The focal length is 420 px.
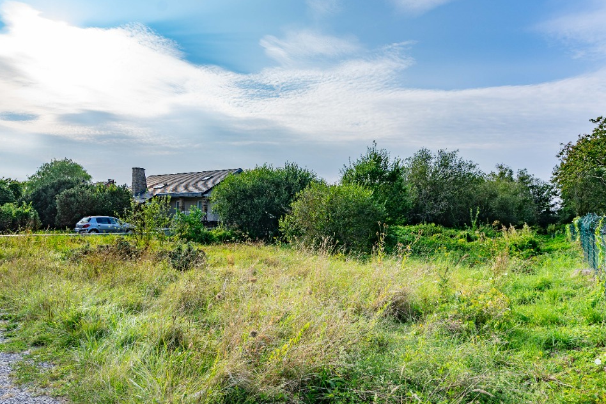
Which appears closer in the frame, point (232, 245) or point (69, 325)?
point (69, 325)

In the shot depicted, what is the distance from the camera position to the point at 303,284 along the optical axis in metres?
6.32

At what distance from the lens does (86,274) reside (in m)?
7.57

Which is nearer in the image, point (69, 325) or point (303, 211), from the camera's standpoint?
point (69, 325)

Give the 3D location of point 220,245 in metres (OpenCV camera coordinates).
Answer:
(-2.94, 1.57, 14.71)

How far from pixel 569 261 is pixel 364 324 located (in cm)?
862

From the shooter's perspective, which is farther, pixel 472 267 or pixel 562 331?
pixel 472 267

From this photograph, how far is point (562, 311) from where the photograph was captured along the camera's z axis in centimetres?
635

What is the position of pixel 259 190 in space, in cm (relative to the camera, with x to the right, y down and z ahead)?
(-212, -55, 2002)

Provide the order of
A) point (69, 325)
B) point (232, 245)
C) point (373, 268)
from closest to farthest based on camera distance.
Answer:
1. point (69, 325)
2. point (373, 268)
3. point (232, 245)

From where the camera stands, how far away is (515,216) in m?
35.4

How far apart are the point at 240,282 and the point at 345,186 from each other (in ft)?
33.1

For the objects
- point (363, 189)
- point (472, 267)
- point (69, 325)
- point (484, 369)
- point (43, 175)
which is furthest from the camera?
point (43, 175)

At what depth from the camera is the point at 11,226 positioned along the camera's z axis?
20875 millimetres

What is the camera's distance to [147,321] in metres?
4.79

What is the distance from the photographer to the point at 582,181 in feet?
105

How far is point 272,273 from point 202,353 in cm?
329

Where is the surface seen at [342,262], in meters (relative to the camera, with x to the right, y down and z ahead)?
(0.86, 1.33, 9.18)

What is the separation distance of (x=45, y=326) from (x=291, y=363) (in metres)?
3.70

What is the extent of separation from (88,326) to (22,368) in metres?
0.83

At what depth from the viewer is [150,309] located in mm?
5424

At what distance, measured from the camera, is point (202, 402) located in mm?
3060

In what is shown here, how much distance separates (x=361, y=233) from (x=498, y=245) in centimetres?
418
